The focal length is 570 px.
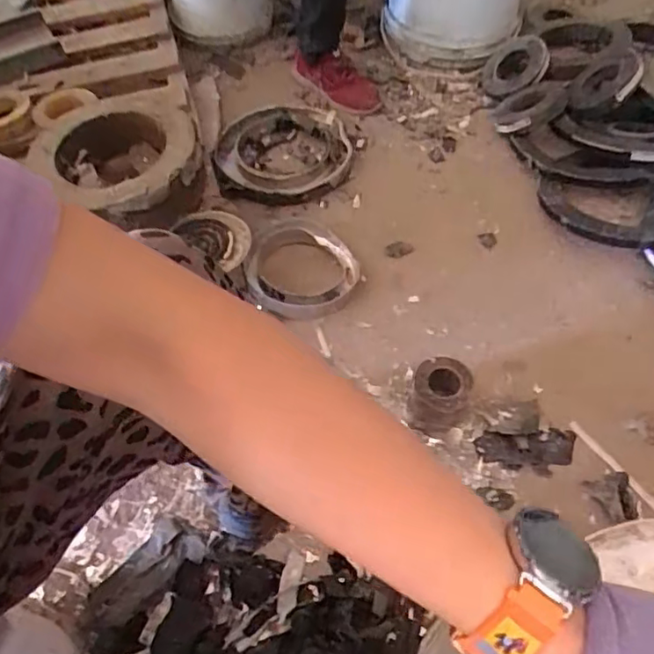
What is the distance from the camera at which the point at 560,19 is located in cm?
127.2

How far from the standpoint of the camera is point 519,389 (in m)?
0.909

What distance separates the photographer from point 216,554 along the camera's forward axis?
2.522ft

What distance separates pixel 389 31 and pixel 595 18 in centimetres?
51.9

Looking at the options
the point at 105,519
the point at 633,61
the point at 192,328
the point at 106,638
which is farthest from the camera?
the point at 633,61

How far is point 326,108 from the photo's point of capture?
4.132ft

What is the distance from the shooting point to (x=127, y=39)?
118.1 centimetres

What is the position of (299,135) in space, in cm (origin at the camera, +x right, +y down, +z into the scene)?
(-5.8, -40.0, 120.0)

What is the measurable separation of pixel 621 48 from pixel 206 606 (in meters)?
1.316

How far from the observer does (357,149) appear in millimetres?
1200

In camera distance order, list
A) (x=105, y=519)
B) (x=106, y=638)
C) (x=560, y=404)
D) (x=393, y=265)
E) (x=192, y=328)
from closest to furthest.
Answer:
1. (x=192, y=328)
2. (x=106, y=638)
3. (x=105, y=519)
4. (x=560, y=404)
5. (x=393, y=265)

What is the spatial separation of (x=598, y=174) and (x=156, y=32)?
0.928 meters

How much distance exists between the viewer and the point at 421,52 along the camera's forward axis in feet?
4.135

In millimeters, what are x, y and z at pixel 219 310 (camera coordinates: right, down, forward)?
(-47, -7, 251)

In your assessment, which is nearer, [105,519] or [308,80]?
[105,519]

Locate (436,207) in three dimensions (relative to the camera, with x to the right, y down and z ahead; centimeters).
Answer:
(21.5, -23.6, 112.5)

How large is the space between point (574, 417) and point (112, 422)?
701 millimetres

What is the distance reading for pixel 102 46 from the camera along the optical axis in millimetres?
1175

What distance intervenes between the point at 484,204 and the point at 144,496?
804mm

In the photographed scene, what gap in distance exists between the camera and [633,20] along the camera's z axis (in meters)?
1.386

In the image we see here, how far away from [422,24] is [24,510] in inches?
47.00

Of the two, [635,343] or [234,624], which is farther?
[635,343]
